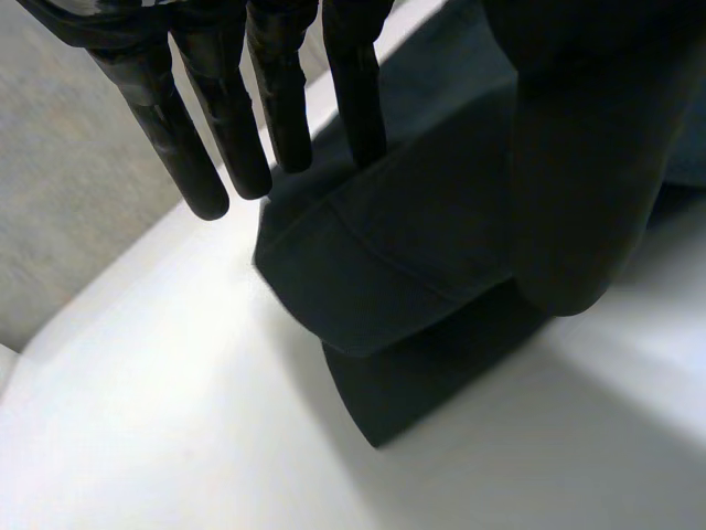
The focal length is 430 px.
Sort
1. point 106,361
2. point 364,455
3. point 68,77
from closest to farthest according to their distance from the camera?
point 364,455 < point 106,361 < point 68,77

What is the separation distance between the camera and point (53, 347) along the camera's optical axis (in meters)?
0.440

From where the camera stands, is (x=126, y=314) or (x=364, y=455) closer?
(x=364, y=455)

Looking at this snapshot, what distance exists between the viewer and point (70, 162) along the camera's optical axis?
20.36 inches

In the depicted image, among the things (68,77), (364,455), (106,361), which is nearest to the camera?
(364,455)

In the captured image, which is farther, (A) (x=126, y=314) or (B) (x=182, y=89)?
(B) (x=182, y=89)

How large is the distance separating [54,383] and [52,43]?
0.373 m

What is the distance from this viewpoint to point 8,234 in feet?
1.687

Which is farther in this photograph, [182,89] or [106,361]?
[182,89]

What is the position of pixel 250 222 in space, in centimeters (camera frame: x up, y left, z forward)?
(3.7, 8.2, 34.4)

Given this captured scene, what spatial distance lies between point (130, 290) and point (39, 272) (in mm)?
224

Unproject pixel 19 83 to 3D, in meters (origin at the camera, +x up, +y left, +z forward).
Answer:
(0.204, 0.369, 0.474)

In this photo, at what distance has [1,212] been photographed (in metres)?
0.504

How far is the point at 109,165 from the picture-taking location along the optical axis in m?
0.536

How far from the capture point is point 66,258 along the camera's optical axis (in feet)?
1.801

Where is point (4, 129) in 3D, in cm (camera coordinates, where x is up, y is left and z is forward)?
(15.6, 39.1, 48.1)

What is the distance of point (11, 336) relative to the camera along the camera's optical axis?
55.0 cm

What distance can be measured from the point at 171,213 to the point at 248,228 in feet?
0.940

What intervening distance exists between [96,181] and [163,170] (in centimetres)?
8.0

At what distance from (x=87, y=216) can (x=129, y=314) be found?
9.86 inches

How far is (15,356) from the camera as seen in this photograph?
52.3 cm

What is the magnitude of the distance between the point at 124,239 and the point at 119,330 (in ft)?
0.853

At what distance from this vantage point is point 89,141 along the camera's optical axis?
0.518 m
